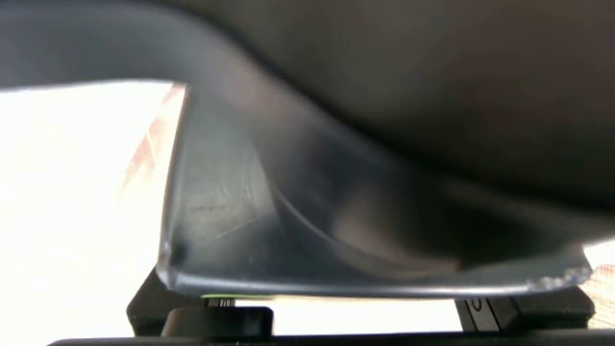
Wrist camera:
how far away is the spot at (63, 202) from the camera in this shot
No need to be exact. Estimated at 0.20 meters.
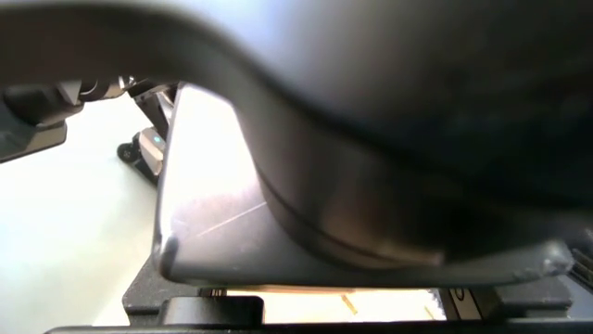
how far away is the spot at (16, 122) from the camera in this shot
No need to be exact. Estimated at 0.37 meters.
